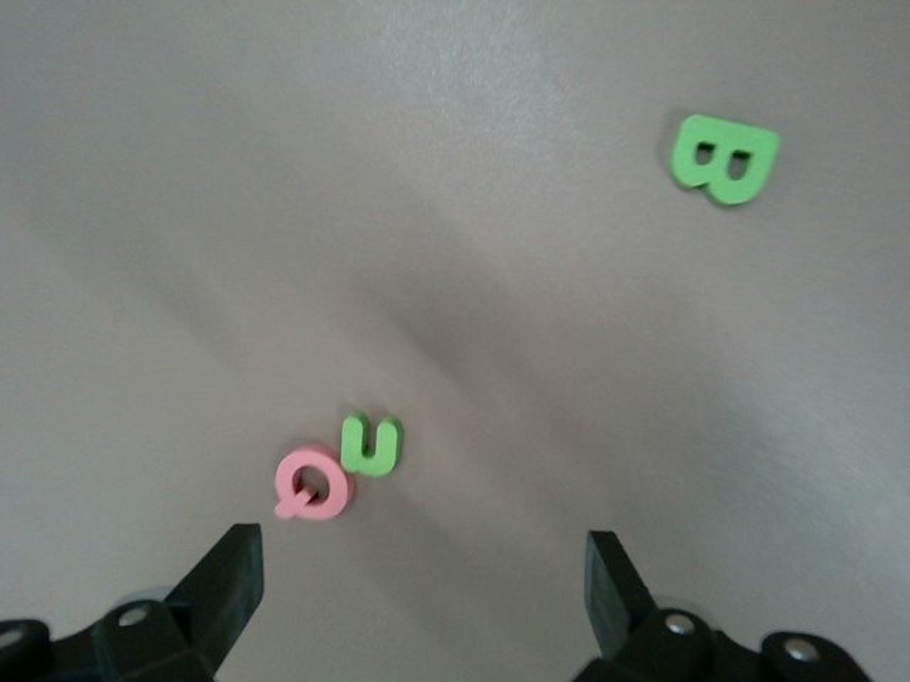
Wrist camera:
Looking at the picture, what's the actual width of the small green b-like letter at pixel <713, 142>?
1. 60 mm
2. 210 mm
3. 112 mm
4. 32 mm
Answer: 4
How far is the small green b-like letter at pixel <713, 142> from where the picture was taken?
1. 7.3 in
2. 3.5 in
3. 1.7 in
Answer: 1
